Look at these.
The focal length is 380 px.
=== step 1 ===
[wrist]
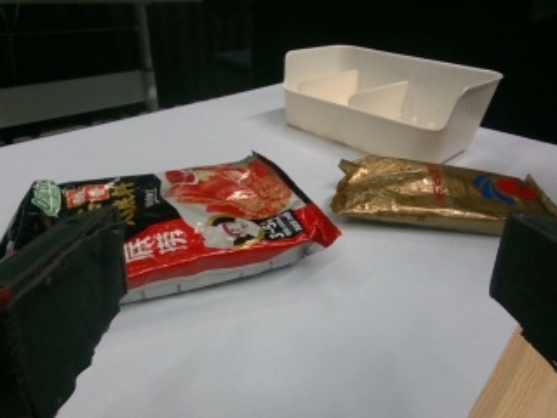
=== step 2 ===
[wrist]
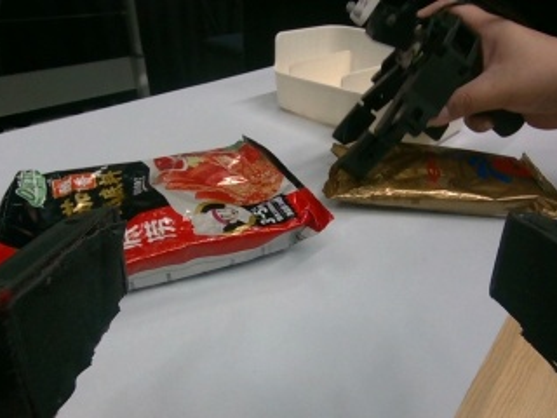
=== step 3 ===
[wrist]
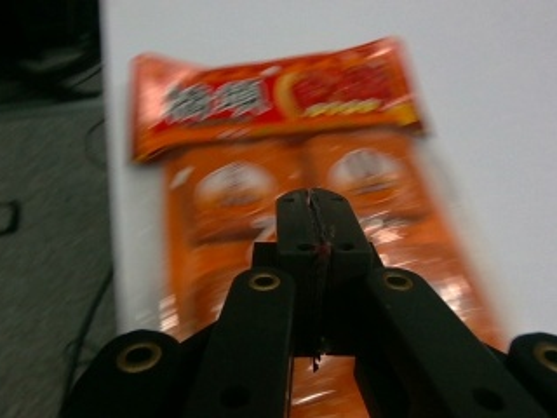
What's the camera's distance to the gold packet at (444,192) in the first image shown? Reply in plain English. The camera depth at the gold packet at (444,192) in the first image shown is 12.7 inches.
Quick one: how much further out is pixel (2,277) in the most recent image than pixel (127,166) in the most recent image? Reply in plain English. The additional distance from the camera to pixel (2,277) in the most recent image, beyond pixel (127,166) in the most recent image, is 28.7 inches.
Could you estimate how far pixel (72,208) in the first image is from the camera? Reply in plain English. The camera depth at pixel (72,208) in the first image is 11.5 inches.
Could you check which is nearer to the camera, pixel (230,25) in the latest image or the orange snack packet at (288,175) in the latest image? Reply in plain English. Between the orange snack packet at (288,175) in the latest image and pixel (230,25) in the latest image, the nearer to the camera turns out to be the orange snack packet at (288,175) in the latest image.
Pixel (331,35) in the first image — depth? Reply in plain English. Seen from the camera, pixel (331,35) in the first image lies at a depth of 47.0 inches.
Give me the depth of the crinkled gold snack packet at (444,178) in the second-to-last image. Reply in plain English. The crinkled gold snack packet at (444,178) in the second-to-last image lies at roughly 12.3 inches from the camera.
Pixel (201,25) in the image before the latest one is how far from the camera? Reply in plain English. Pixel (201,25) in the image before the latest one appears at a camera distance of 95.4 inches.
